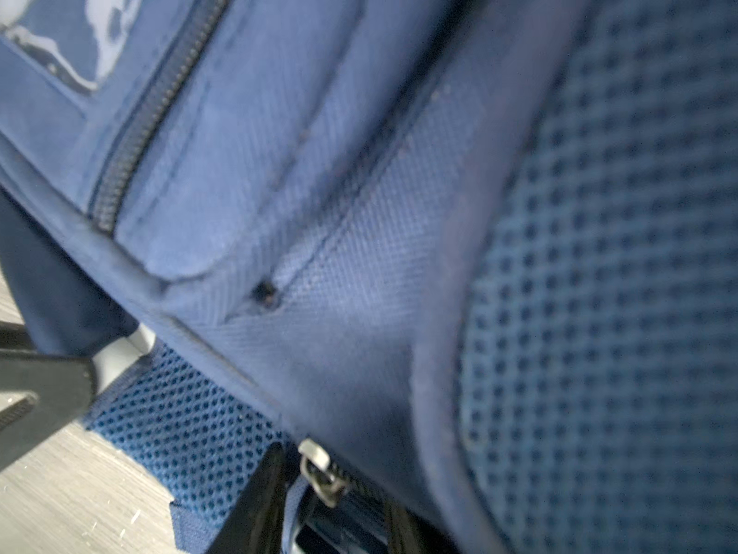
Pick the farther one: the surface at column 289, row 510 or the surface at column 47, row 115.

the surface at column 289, row 510

For this photo, is the surface at column 56, row 455 or the surface at column 83, row 123 closer to the camera?

the surface at column 83, row 123

Would you say the surface at column 29, row 522 or the surface at column 426, row 492 is farther from the camera?

the surface at column 29, row 522

the depth at the surface at column 108, row 100 in centimeters? A rough figure will do.

6 centimetres

Measure the straight-line distance from the surface at column 289, row 510 to the surface at column 56, row 455. I need it in centimeters. A rough figure will do.

22 centimetres

